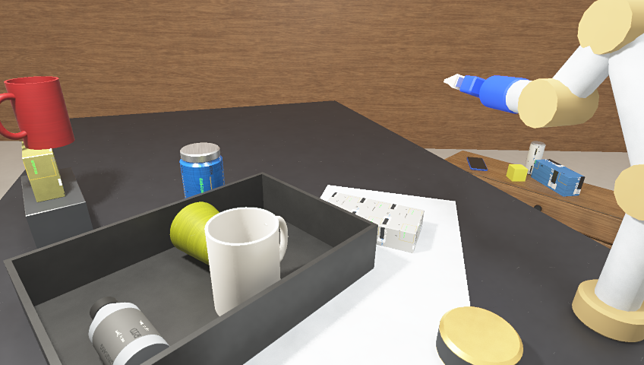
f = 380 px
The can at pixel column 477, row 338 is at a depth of 39.7 centimetres.
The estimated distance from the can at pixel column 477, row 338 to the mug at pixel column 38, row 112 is 67.1 centimetres.
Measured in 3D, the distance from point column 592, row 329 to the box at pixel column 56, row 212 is 75.2 centimetres.
